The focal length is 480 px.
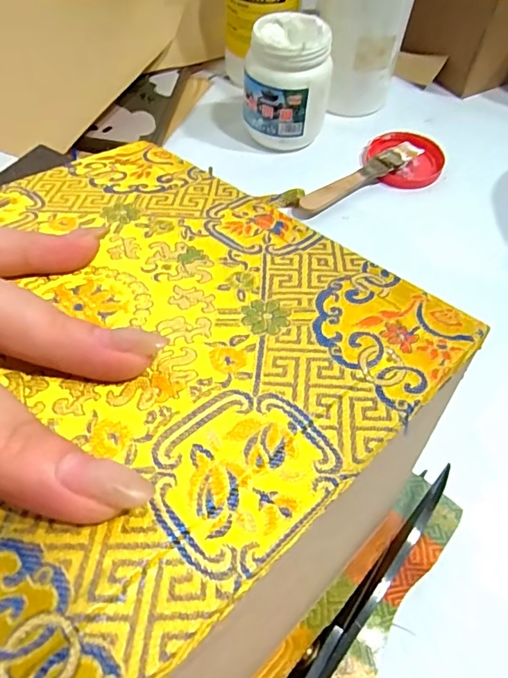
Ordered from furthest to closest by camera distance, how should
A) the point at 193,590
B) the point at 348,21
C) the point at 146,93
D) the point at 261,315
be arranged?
1. the point at 146,93
2. the point at 348,21
3. the point at 261,315
4. the point at 193,590

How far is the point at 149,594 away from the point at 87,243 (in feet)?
0.353

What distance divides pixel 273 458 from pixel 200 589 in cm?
3.2

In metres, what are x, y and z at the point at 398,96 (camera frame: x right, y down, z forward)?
(0.155, -0.262, 0.519)

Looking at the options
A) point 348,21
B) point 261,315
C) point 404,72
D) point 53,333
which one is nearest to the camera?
point 53,333

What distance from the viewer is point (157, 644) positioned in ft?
0.287

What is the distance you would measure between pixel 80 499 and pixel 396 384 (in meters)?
0.084

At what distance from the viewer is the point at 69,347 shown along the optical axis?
0.395 ft

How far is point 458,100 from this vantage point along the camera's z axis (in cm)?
52.6

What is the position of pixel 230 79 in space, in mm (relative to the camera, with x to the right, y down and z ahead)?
(-26, -285, 529)

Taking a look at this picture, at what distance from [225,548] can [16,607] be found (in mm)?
40

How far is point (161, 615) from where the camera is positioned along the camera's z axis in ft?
0.298

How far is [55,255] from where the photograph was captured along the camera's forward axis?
0.153 m

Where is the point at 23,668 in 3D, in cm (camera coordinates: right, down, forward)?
(-4.0, 5.7, 8.3)

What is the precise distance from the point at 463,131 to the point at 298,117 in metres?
0.190

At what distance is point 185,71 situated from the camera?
1.700 ft

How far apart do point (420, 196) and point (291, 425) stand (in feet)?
1.230

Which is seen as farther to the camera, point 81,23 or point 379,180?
point 81,23

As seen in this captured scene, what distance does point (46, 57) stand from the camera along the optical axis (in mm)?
520

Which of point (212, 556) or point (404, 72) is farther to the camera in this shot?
point (404, 72)

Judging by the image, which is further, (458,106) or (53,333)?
(458,106)

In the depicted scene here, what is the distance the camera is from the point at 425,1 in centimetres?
50.6

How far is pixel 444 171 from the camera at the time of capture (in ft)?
1.457
